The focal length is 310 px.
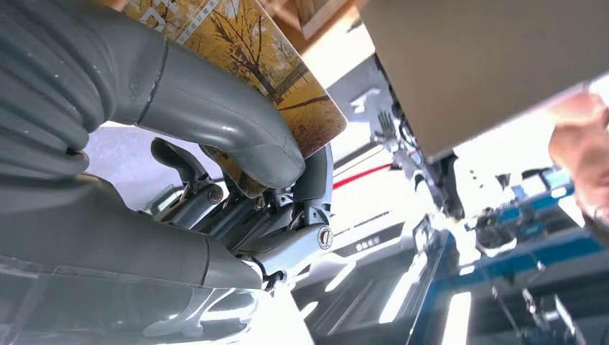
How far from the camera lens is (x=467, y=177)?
6.374 feet

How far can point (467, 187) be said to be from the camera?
193.9 centimetres

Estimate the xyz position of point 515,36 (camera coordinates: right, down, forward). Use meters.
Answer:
(0.186, -0.123, 0.269)

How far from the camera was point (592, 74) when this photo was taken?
23.4 cm

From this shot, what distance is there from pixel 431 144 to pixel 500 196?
1.97 m

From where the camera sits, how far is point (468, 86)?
287 mm

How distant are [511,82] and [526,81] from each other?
0.01m

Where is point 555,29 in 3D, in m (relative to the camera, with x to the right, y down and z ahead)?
(0.207, -0.122, 0.253)

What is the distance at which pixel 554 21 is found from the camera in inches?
9.99

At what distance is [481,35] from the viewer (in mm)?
285

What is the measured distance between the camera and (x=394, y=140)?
6.916 ft

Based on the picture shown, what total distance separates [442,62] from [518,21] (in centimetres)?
6.7

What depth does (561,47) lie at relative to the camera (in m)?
0.25

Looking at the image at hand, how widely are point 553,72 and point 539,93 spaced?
1.8 cm

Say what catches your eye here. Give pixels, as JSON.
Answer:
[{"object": "room key card", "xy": [252, 65]}]
